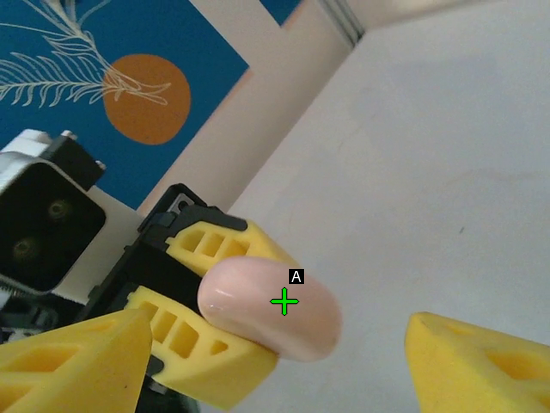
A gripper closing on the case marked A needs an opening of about twenty-six millimetres.
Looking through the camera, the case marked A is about ninety-five millimetres away.
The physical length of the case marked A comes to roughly forty-seven millimetres.
